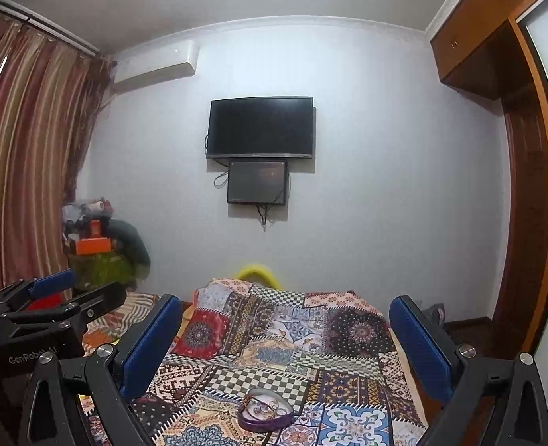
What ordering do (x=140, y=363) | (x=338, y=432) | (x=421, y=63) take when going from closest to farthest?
1. (x=140, y=363)
2. (x=338, y=432)
3. (x=421, y=63)

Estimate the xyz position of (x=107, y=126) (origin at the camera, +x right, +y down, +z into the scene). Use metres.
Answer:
(-1.594, -0.920, 1.820)

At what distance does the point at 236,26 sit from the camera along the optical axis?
1.59 m

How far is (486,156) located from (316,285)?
175.6cm

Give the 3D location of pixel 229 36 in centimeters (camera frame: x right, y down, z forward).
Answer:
(-39.2, -156.6, 160.7)

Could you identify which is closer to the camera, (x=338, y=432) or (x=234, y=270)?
(x=338, y=432)

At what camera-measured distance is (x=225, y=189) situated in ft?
5.60

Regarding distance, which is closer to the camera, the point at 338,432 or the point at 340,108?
the point at 338,432

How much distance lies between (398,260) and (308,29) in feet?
6.32

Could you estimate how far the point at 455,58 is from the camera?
108.5 cm

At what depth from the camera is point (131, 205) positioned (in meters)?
1.82

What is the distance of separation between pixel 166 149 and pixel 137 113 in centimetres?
52.2

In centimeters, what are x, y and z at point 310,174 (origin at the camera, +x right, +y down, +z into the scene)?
(24.2, -32.4, 161.7)

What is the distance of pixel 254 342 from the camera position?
0.74 meters

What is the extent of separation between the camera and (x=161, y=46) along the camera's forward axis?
5.231 ft

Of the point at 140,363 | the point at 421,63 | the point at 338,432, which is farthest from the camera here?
the point at 421,63

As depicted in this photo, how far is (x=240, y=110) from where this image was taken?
1.58 m

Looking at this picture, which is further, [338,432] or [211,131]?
[211,131]

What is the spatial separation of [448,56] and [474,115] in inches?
21.33

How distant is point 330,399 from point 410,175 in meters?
1.56

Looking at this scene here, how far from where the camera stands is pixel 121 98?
5.854 ft

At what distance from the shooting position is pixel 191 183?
1.74m

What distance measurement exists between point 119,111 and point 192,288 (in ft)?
5.71
